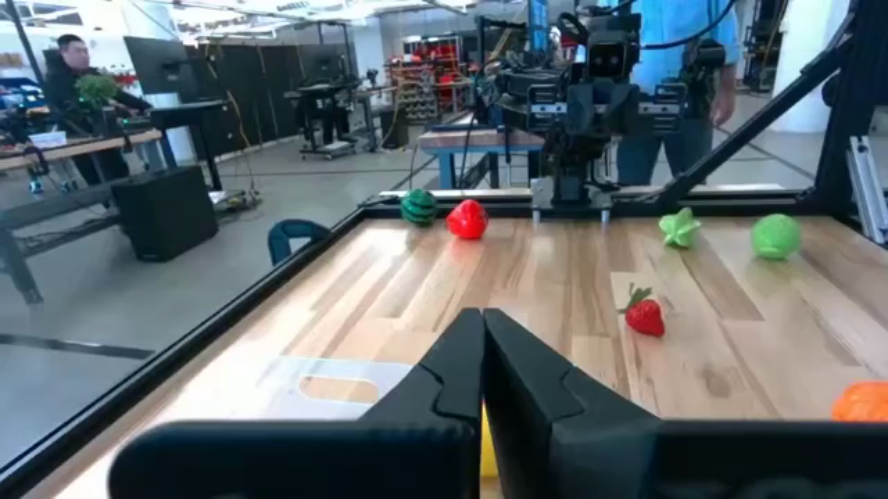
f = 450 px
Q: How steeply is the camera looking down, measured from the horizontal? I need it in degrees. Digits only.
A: 20
